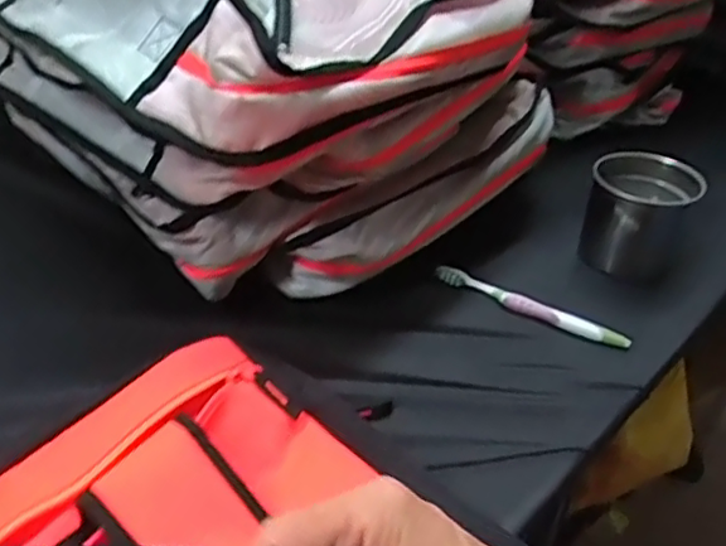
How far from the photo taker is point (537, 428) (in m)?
0.545

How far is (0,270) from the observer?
0.690 m

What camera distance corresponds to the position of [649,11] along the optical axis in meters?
0.891

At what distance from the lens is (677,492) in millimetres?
1239

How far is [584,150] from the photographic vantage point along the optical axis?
39.06 inches

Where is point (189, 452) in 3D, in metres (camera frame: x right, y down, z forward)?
(-0.106, 0.109, 0.435)

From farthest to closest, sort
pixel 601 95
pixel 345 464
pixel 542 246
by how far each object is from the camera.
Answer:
pixel 601 95 → pixel 542 246 → pixel 345 464

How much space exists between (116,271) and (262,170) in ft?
0.674

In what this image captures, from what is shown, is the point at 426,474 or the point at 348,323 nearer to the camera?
the point at 426,474

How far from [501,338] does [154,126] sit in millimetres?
337

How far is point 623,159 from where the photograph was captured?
71.6cm

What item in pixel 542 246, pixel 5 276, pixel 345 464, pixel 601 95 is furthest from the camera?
pixel 601 95

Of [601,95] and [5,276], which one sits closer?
[5,276]

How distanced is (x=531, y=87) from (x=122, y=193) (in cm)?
42.1

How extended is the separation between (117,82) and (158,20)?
0.068m

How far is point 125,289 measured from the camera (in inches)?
25.60

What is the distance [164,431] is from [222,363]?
84mm

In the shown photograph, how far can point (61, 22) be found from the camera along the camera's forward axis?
648mm

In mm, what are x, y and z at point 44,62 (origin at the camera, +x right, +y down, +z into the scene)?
(-278, -184, 625)

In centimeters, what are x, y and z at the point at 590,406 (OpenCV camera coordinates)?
(18.2, 10.7, 56.8)

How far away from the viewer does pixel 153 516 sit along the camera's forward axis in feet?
1.322

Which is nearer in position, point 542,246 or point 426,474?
point 426,474

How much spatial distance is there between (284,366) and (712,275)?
480 millimetres
